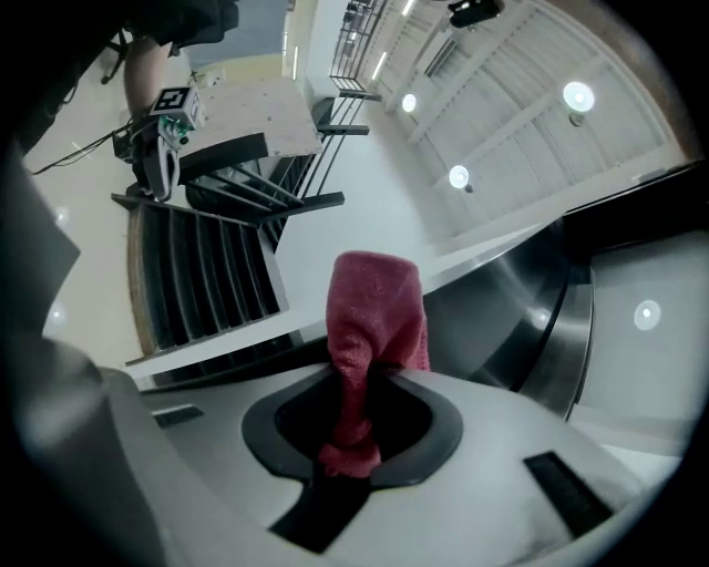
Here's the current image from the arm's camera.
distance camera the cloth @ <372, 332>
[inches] 3.7 in.
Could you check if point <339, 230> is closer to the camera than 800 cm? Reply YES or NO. YES.
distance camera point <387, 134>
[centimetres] 418.0 cm.
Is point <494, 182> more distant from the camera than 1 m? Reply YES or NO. YES.
